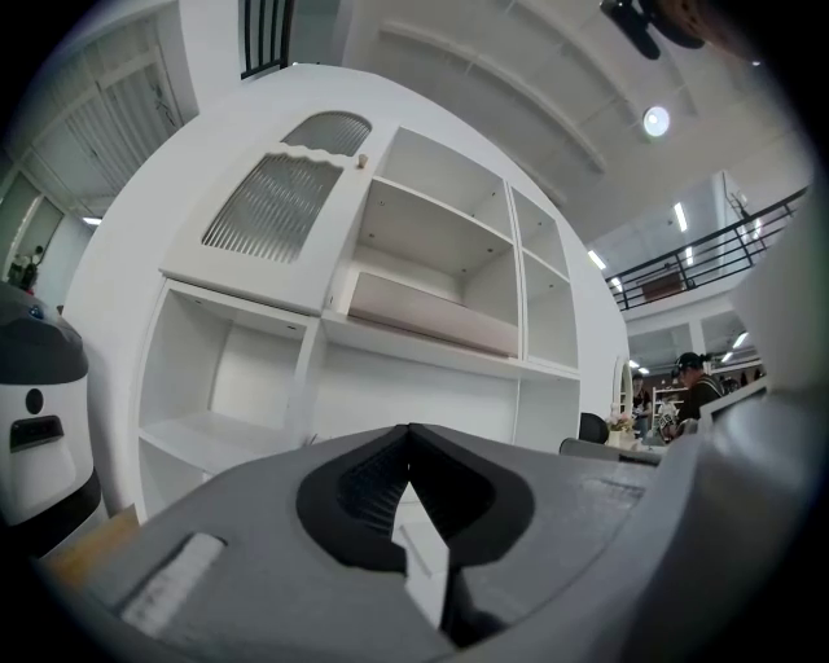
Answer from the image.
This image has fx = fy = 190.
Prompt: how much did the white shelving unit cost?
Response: i can't tell its price from a photo.

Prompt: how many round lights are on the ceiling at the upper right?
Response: there's one round light up there.

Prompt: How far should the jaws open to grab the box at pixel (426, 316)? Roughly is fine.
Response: 7 cm.

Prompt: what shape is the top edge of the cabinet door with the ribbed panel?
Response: it's curved, like an arch.

